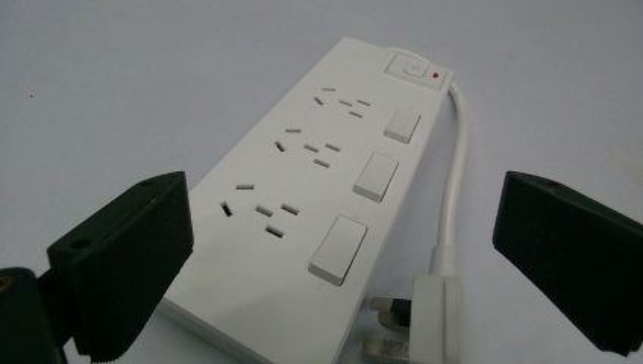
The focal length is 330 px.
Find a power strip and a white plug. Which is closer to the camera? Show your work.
Power strip: at (319, 197), depth ≈ 14.9 cm
White plug: at (423, 322), depth ≈ 11.1 cm
Compare the depths: 11.1 < 14.9
Closer to the camera: white plug
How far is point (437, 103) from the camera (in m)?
0.202
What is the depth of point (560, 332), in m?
0.145
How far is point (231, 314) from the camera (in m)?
0.115
